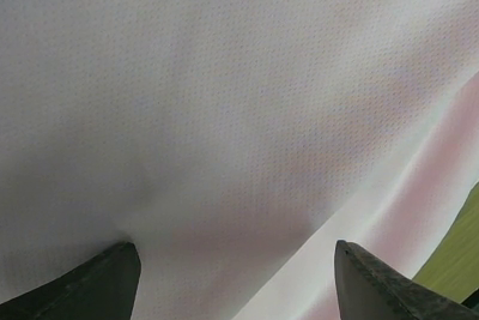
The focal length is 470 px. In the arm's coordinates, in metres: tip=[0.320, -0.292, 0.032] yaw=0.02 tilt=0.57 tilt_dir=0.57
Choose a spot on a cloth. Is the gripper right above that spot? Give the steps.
Cloth: at (234, 89)
Going straight down, the gripper lands at: (213, 223)
Gap right in the picture ≈ 0.007 m
Gap up in the picture ≈ 0.048 m
Picture right, in the arm's axes = (cos(yaw), sin(yaw)) = (cos(0.02), sin(0.02)) = (1.000, 0.020)
Picture up, in the arm's axes = (-sin(yaw), cos(yaw)) = (-0.020, 1.000)
Move = gap right × picture right + gap up × picture up = 0.007 × (1.000, 0.020) + 0.048 × (-0.020, 1.000) = (0.006, 0.048) m
Target = tip + move = (0.320, -0.292) + (0.006, 0.048) = (0.326, -0.244) m
Length of the move = √(0.006² + 0.048²) = 0.048 m
Lined up (within 0.02 m)? 0.048 ≥ 0.02, so no
